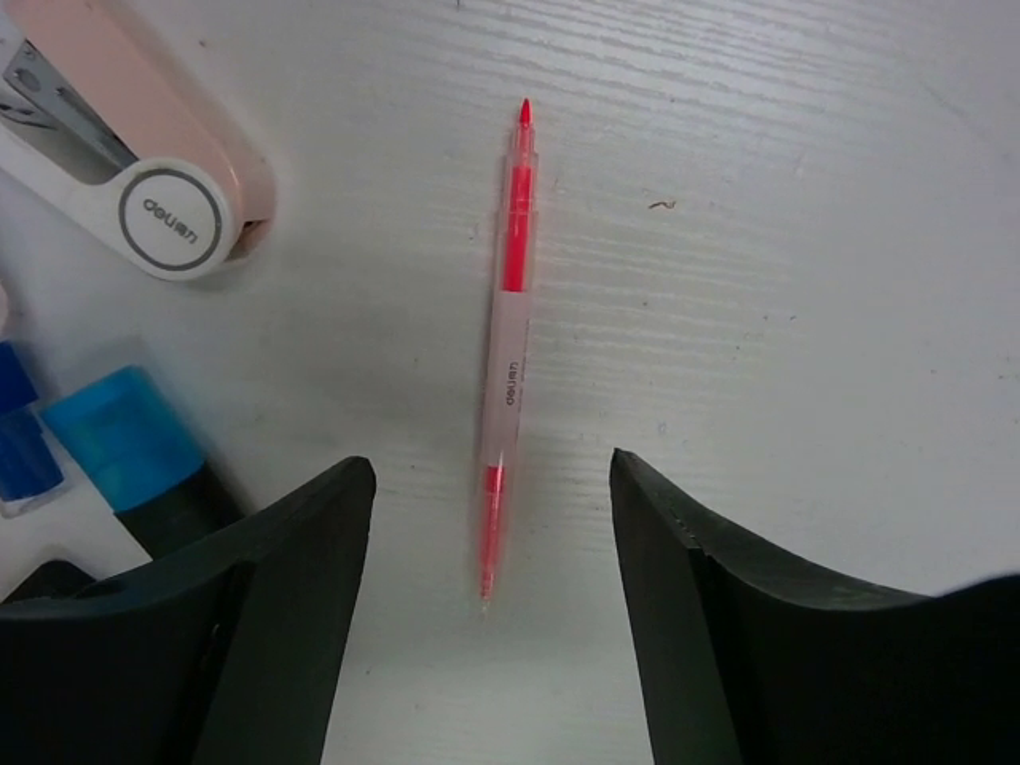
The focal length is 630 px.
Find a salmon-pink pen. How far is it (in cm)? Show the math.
Location: (512, 302)
Edge pixels: (483, 601), (530, 109)
Apparent size = √((530 - 483)² + (601 - 109)²) = 494 px
True size ≈ 14.1 cm
Depth = focal length × true size / apparent size = 630 × 14.1 / 494 = 18.0 cm
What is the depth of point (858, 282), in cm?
17.3
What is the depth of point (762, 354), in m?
0.177
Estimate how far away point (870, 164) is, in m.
0.164
